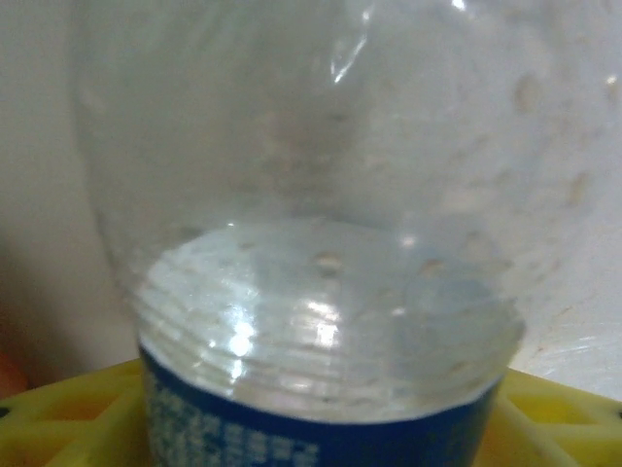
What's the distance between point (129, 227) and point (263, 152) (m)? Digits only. 0.040
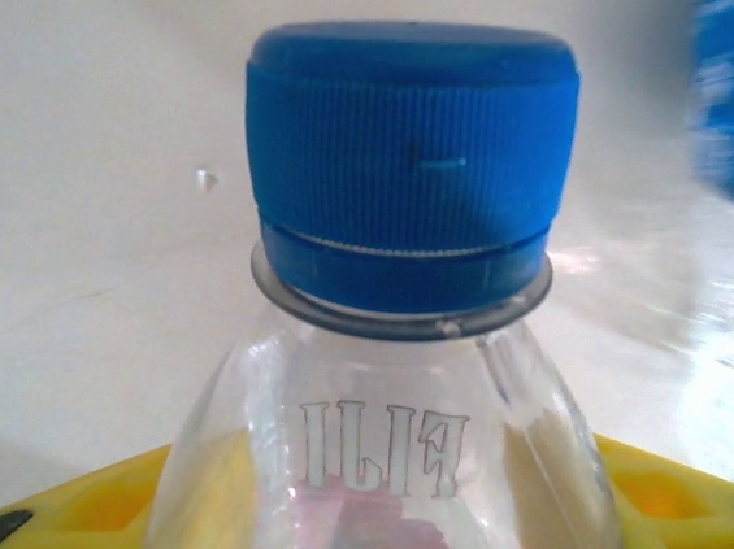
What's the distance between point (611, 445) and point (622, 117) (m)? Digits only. 0.078
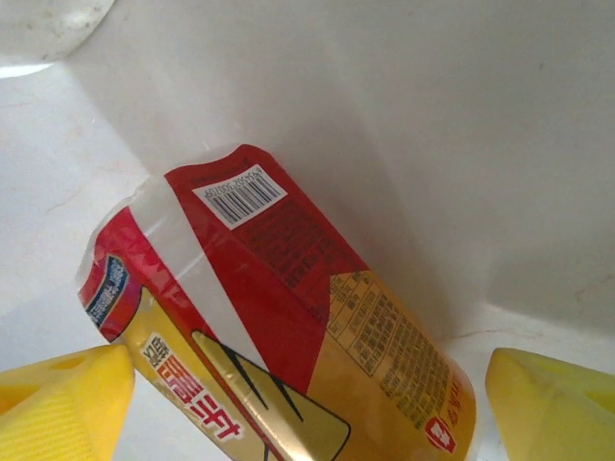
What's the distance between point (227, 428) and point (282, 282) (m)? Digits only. 0.034
